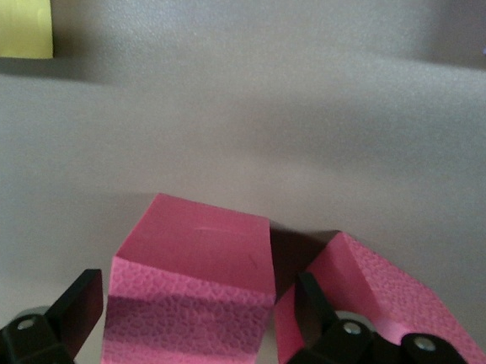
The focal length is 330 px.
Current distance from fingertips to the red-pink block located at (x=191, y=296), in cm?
Around 5.4 centimeters.
